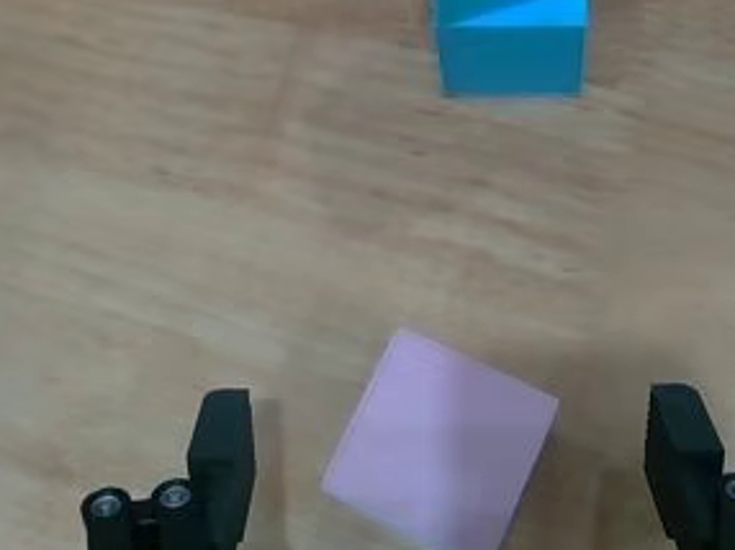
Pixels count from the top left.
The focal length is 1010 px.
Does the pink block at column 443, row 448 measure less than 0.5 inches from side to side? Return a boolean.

false

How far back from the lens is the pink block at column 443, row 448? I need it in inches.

6.5 inches

